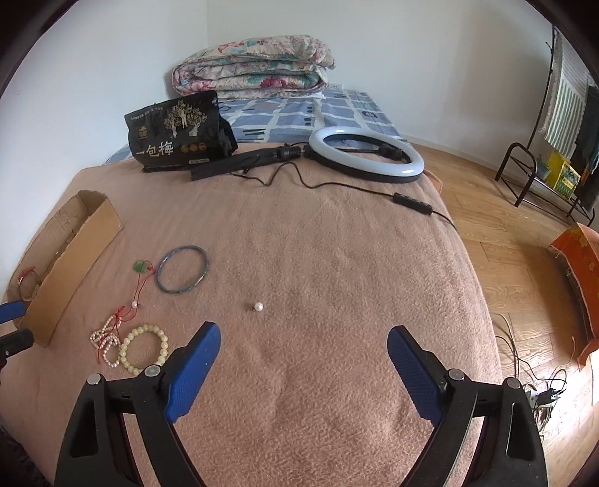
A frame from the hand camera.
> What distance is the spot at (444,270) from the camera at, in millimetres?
256
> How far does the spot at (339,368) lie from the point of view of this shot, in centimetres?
18.6
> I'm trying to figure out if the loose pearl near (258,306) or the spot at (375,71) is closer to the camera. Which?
loose pearl near (258,306)
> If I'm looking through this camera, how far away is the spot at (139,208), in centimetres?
32.5
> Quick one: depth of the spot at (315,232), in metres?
0.292
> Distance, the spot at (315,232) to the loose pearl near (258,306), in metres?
0.124
